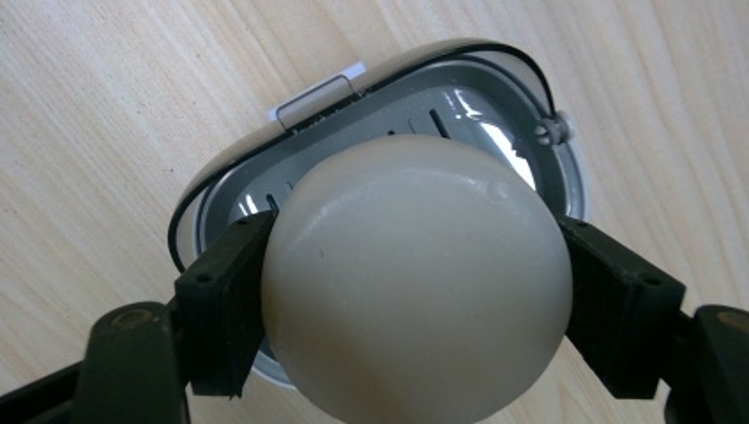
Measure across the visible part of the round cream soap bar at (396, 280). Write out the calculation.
Actual span ≈ 6.1 cm
Edge pixels: (264, 280), (569, 280)
Span in the image = 569 - 264 = 305 px
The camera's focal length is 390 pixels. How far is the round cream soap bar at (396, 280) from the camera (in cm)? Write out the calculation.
Distance = focal length · actual span / span in the image = 390 · 6.1 / 305 = 7.8 cm
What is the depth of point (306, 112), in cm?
14.7
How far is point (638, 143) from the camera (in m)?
0.17
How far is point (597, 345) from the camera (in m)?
0.08
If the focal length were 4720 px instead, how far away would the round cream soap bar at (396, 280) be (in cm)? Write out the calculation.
Distance = focal length · actual span / span in the image = 4720 · 6.1 / 305 = 94.4 cm
